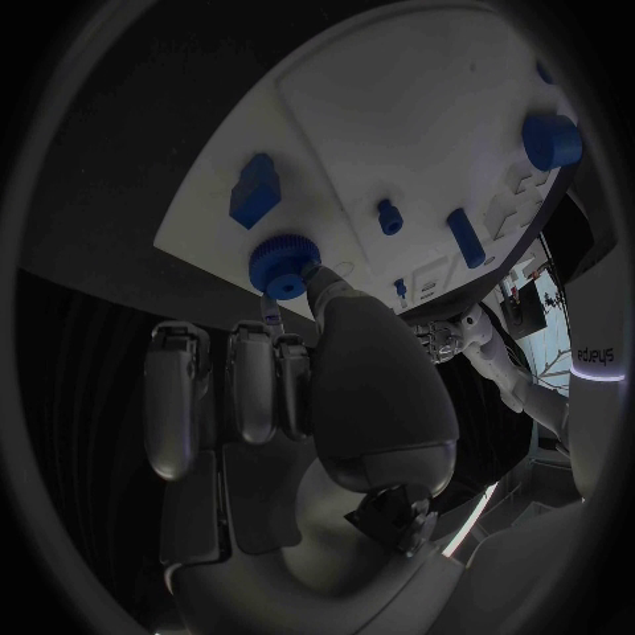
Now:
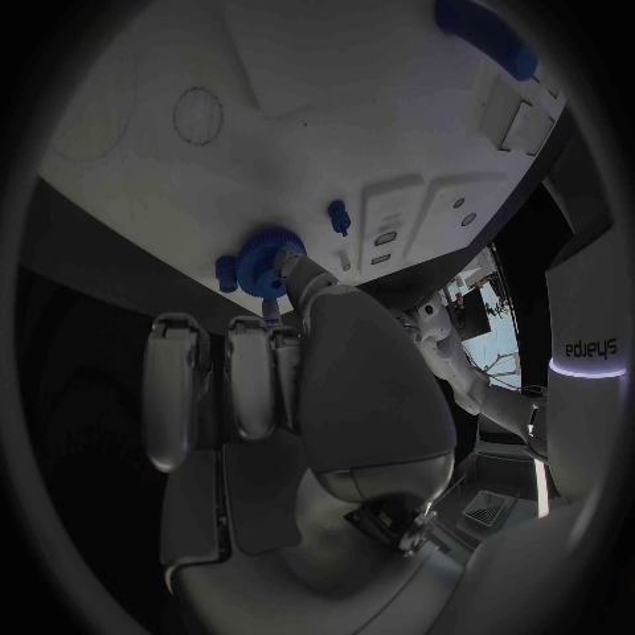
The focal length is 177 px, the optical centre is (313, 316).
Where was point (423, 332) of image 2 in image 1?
[466, 339]
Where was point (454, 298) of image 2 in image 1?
[510, 292]
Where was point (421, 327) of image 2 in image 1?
[464, 335]
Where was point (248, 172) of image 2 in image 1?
[357, 281]
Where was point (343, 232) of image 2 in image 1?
[402, 296]
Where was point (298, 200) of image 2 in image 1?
[379, 284]
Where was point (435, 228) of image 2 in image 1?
[463, 272]
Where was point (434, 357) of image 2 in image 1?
[479, 360]
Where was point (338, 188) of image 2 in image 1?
[399, 275]
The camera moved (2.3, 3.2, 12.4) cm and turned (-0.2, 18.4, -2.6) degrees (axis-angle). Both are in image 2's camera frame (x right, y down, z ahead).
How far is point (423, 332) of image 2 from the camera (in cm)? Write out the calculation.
In image 1: (466, 339)
Lens distortion: too large to triangulate
Estimated depth ≈ 33.5 cm
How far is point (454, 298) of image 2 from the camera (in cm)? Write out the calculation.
In image 1: (510, 292)
Lens distortion: too large to triangulate
Estimated depth ≈ 127.7 cm
